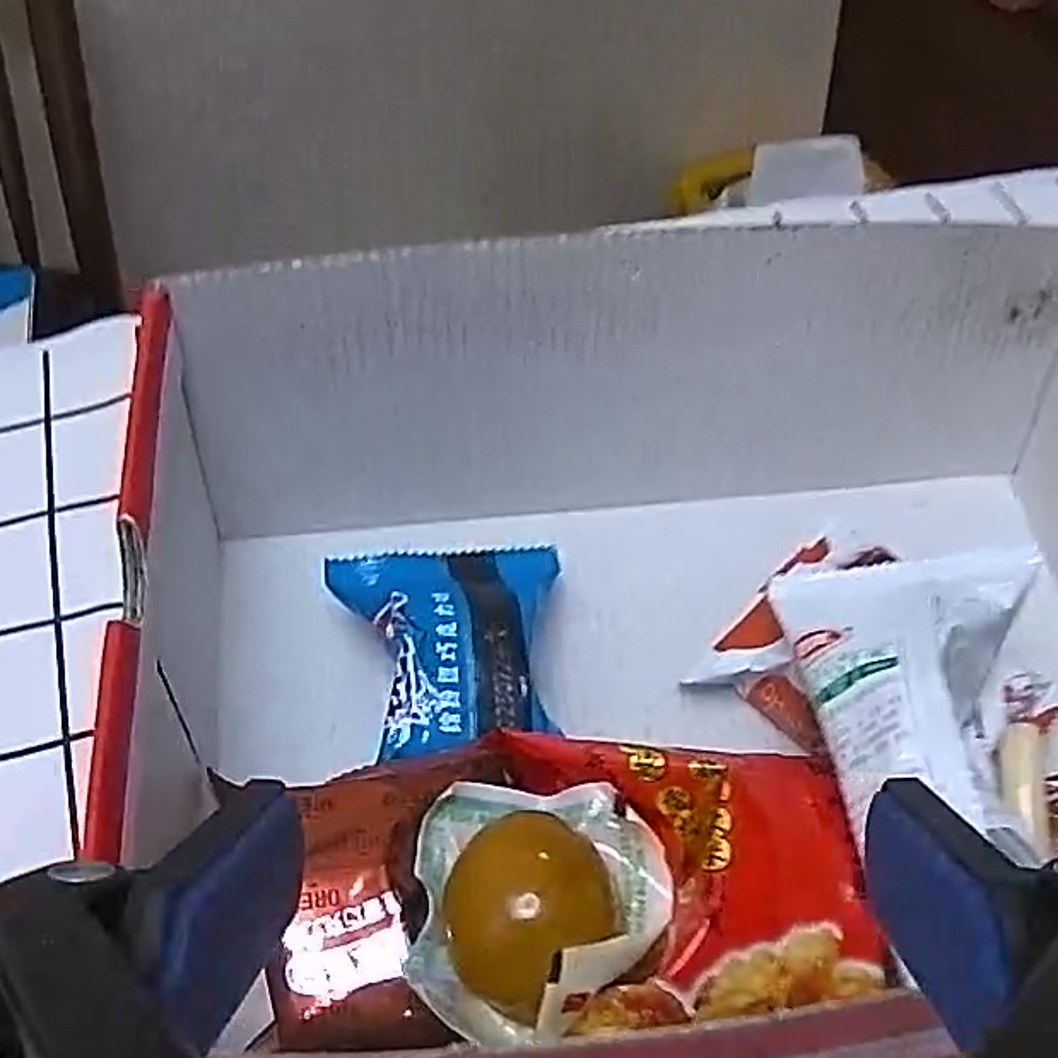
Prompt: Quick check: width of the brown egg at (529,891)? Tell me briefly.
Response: Around 39 mm, I'd say.

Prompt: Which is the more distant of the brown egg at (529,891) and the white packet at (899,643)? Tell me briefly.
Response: My answer is the white packet.

